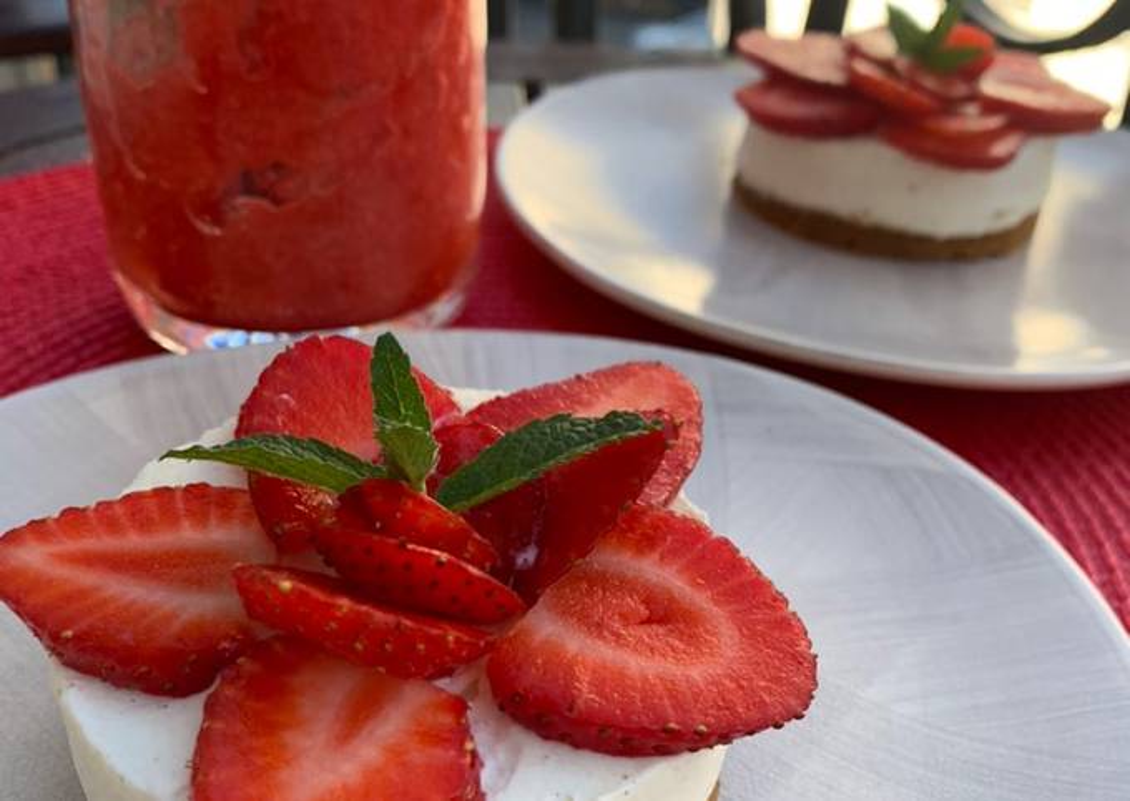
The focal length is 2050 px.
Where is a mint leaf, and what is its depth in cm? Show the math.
Pixel: (288, 459)
Edges: (167, 452), (386, 472)
Apparent size = √((386 - 167)² + (472 - 452)²) = 220 px
Actual size ≈ 2.9 cm
Distance = focal length × actual size / apparent size = 2050 × 2.9 / 220 = 27.0 cm
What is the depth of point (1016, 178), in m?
0.488
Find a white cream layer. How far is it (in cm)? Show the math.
Pixel: (894, 185)
Edges: (738, 168), (1041, 198)
Apparent size = √((1041 - 738)² + (198 - 168)²) = 304 px
Actual size ≈ 7.2 cm
Distance = focal length × actual size / apparent size = 2050 × 7.2 / 304 = 48.6 cm
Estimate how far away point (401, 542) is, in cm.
26.4
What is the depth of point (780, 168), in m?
0.493
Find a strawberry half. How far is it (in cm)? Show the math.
Pixel: (657, 647)
Edges: (487, 663), (803, 630)
Apparent size = √((803 - 487)² + (663 - 630)²) = 318 px
Actual size ≈ 4.3 cm
Distance = focal length × actual size / apparent size = 2050 × 4.3 / 318 = 27.7 cm
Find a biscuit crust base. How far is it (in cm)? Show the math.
Pixel: (881, 235)
Edges: (741, 201), (1021, 245)
Apparent size = √((1021 - 741)² + (245 - 201)²) = 283 px
Actual size ≈ 6.7 cm
Distance = focal length × actual size / apparent size = 2050 × 6.7 / 283 = 48.5 cm
